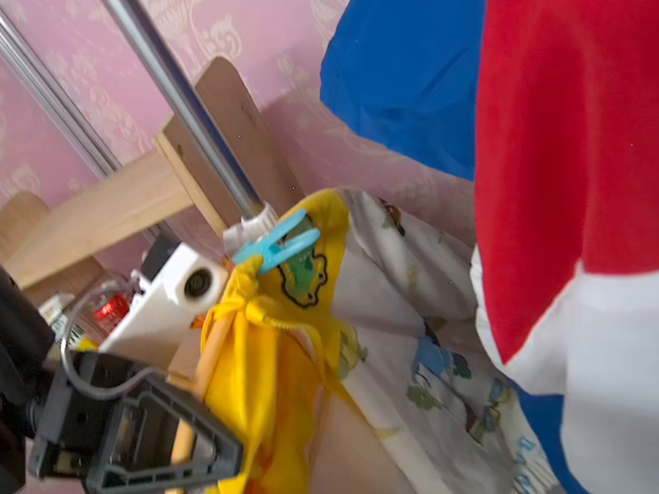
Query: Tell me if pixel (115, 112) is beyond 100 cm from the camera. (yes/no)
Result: no
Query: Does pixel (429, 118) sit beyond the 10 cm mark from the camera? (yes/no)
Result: yes
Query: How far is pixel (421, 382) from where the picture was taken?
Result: 32.0 cm
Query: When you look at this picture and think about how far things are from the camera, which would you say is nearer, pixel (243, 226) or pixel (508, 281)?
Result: pixel (508, 281)
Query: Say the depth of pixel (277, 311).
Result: 25.5 cm
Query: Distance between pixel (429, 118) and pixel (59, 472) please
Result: 25.5 cm
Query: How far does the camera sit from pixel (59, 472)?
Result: 20.3 cm
